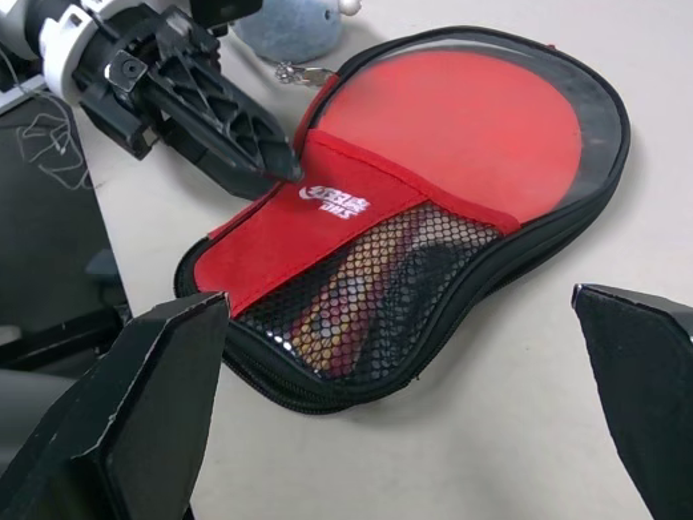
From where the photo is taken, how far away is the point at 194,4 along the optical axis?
24.6 cm

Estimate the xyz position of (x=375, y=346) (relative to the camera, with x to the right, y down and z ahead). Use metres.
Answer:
(0.012, 0.034, 0.210)

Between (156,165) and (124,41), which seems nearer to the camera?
(124,41)

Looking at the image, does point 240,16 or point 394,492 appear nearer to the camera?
point 394,492

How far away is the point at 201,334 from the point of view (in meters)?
0.09

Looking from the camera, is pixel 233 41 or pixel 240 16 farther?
pixel 233 41

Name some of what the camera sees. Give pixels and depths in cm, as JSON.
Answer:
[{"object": "table tennis paddle", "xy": [467, 120], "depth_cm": 30.3}, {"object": "case", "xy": [426, 198], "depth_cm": 26.0}]

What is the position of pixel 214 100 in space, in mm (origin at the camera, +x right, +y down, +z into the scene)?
(-55, -67, 218)

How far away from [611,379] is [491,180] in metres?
0.20

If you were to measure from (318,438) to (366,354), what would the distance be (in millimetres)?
39

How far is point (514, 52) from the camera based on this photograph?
0.34 metres

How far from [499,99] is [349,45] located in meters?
0.12

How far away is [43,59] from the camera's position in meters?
0.24

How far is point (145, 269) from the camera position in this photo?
26.4cm

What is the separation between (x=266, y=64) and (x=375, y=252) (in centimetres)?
19.4

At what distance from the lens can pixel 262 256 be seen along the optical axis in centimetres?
23.8

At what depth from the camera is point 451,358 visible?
0.759 ft

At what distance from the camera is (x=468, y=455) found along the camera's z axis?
8.14 inches
